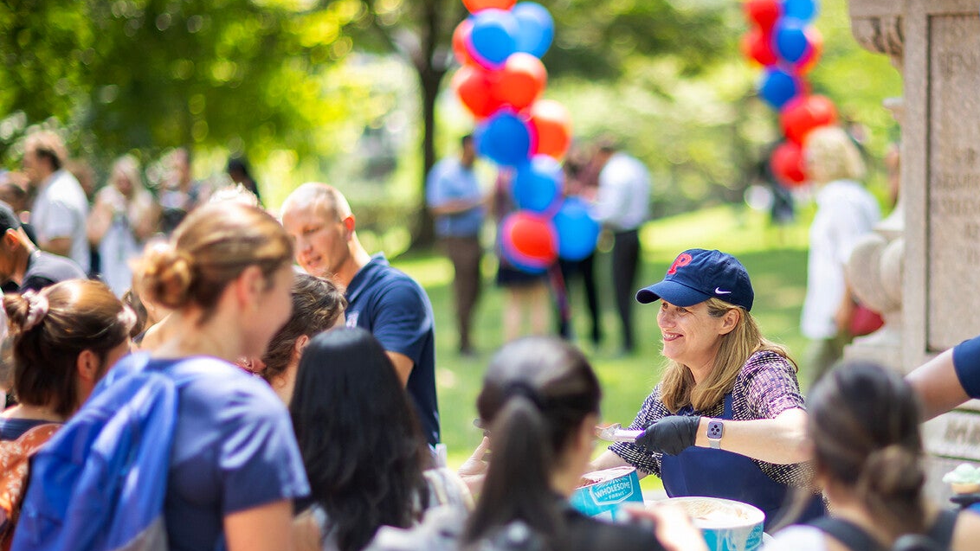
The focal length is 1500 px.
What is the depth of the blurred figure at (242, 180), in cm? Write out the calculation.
Endpoints: (238, 154), (257, 200)
Physical size ≈ 36.2 cm
Apparent size = √((257 − 238)² + (200 − 154)²) = 50 px
Depth = focal length × physical size / apparent size = 1500 × 36.2 / 50 = 1086.0 cm
